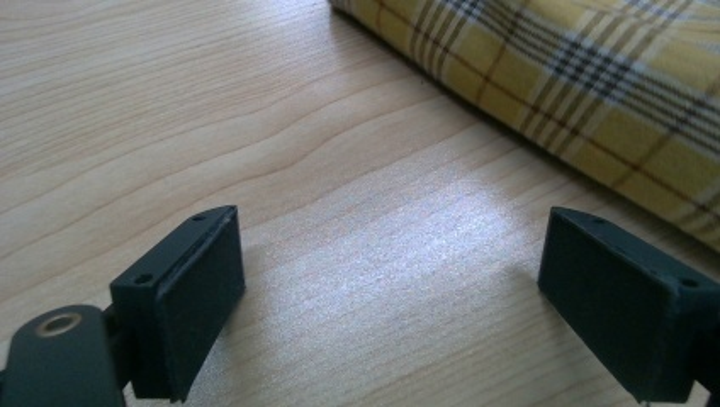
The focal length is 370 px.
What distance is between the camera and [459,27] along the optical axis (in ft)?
0.391

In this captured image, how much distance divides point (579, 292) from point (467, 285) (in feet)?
0.097

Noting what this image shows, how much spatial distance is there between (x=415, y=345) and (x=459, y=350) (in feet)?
0.037

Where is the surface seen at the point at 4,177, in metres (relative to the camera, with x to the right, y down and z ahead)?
(-0.114, -0.009, 0.118)

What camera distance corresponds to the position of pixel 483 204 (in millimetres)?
114

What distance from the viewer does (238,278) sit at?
9.4cm

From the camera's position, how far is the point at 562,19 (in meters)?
0.102

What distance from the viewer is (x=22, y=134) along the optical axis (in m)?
0.126

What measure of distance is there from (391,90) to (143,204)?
9.2 cm

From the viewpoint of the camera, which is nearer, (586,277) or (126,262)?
(586,277)

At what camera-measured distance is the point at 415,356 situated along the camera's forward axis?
0.305ft

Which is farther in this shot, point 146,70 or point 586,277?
point 146,70

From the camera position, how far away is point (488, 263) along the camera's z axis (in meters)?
0.105

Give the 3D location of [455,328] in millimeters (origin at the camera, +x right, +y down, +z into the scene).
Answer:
(25, 33, 96)

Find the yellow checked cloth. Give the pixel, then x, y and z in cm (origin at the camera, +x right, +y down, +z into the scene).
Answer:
[596, 94], at (6.6, -3.0, 10.1)

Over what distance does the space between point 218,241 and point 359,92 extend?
0.268ft

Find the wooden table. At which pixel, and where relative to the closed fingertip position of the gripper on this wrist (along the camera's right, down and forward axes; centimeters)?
(257, 170), offset (-4.3, -1.8, 0.6)

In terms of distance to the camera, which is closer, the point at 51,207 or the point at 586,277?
the point at 586,277

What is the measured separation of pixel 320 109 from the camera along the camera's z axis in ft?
0.432
